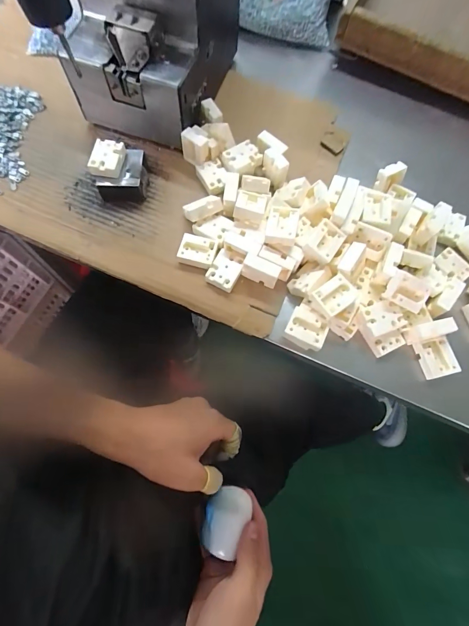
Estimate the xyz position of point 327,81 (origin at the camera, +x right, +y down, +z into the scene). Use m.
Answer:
(0.126, -0.313, 0.443)

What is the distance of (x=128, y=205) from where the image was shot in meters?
0.356

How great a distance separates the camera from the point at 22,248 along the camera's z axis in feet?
2.097

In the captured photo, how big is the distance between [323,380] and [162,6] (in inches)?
35.15

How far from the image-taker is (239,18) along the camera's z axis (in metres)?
0.436

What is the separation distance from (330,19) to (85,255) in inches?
17.85

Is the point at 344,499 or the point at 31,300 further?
the point at 344,499

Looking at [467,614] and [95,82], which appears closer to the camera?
[95,82]

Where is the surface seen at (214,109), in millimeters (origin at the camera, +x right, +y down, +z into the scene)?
(-22, -221, 354)

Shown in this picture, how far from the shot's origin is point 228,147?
1.185 ft

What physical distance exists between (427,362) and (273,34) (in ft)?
1.518

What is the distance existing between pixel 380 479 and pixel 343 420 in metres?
0.193

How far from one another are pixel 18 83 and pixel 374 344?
51.4cm

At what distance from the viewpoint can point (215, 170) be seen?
35.6 cm

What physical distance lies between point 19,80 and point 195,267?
13.38 inches

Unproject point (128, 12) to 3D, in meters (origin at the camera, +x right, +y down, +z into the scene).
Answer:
(-0.095, -0.268, 0.292)

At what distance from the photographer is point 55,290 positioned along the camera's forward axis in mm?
840

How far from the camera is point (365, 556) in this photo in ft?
2.748

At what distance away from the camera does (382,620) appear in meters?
1.144

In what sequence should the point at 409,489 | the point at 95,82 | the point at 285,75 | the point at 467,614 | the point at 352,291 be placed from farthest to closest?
1. the point at 467,614
2. the point at 409,489
3. the point at 285,75
4. the point at 95,82
5. the point at 352,291

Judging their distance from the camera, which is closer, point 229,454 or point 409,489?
point 229,454

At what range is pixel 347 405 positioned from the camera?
0.950 m

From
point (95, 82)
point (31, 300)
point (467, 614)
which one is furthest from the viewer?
point (467, 614)
